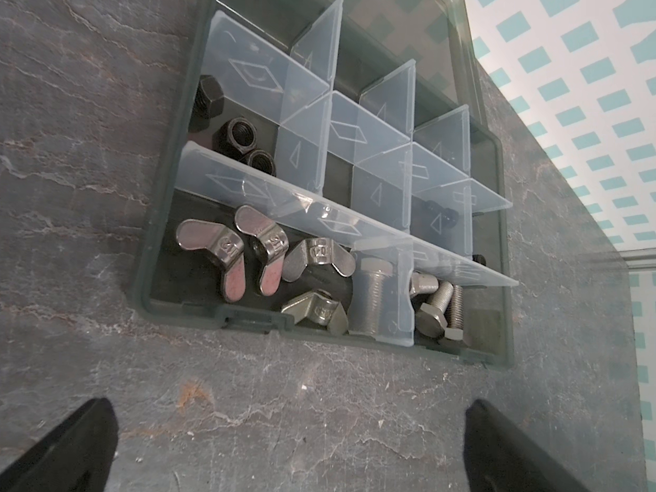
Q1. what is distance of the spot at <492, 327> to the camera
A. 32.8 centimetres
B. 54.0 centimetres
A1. A.

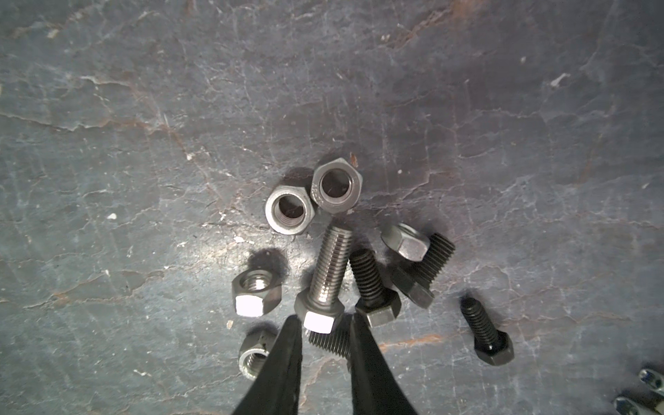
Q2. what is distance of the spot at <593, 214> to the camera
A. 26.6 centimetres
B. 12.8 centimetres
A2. B.

